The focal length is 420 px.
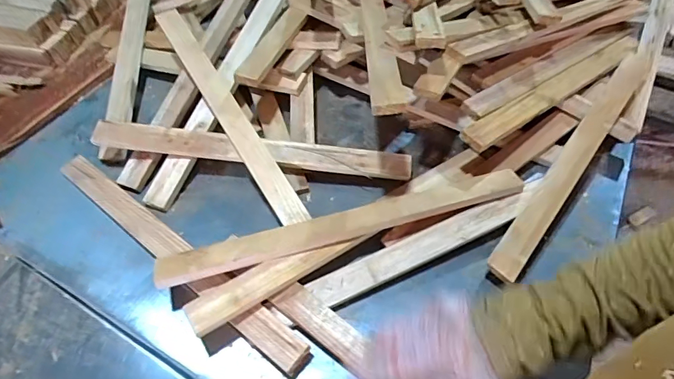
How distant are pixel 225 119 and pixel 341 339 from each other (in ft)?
1.229

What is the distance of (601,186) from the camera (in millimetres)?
665

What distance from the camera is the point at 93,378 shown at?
504 millimetres

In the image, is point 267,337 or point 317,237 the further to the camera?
point 317,237

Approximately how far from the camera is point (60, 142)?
72.6 cm

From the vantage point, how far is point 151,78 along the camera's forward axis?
2.699ft

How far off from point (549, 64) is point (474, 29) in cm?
16.5

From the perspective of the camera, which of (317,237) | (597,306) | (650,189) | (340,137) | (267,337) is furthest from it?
(650,189)

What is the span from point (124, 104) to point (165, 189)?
224 millimetres

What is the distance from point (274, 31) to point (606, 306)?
63.5 cm

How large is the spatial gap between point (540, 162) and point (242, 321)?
20.98 inches

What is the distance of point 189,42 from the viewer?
0.700m

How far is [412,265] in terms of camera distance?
0.566 m

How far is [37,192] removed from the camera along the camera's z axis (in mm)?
659

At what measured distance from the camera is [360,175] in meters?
0.656

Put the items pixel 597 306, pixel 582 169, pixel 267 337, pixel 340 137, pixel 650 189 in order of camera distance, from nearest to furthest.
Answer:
1. pixel 597 306
2. pixel 267 337
3. pixel 582 169
4. pixel 340 137
5. pixel 650 189

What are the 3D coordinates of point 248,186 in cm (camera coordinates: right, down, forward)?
(-14.1, -0.5, 66.8)

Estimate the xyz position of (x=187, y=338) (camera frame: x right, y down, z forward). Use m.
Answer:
(-0.190, 0.189, 0.533)

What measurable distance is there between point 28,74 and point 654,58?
1168 millimetres

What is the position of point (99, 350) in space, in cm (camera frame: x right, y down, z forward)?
(-29.5, 20.0, 52.2)

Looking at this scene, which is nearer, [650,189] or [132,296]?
[132,296]

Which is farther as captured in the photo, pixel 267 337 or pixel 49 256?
pixel 49 256

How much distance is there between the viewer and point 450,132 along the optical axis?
0.747 meters
